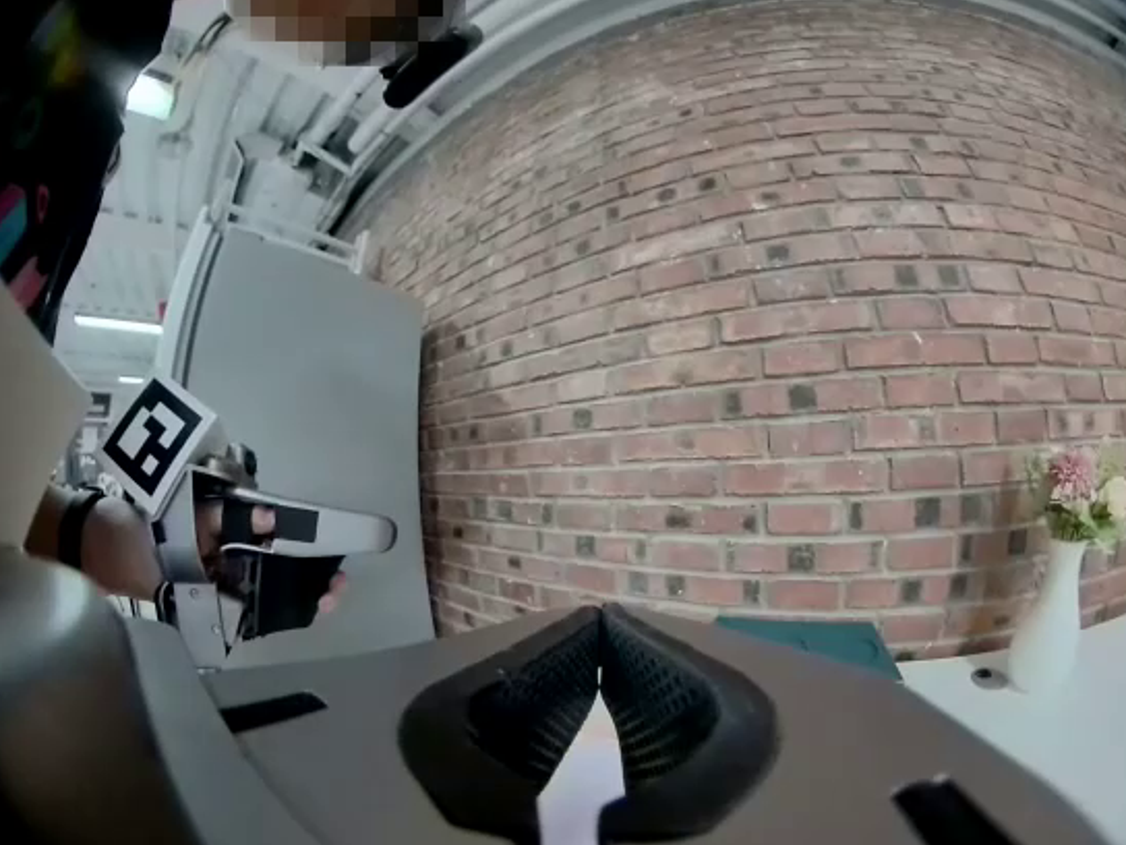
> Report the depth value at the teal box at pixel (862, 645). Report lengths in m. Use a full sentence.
The depth of the teal box at pixel (862, 645) is 0.309 metres.
